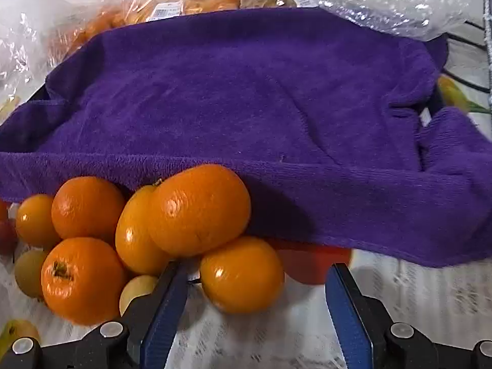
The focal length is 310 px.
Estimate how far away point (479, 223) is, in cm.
11.2
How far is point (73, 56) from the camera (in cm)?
27.0
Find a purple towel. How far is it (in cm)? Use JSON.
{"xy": [306, 101], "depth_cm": 20.5}
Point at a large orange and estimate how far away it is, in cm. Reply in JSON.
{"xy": [198, 208], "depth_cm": 10.9}
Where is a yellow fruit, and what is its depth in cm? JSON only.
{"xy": [243, 273], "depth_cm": 10.9}
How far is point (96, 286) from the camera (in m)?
0.112
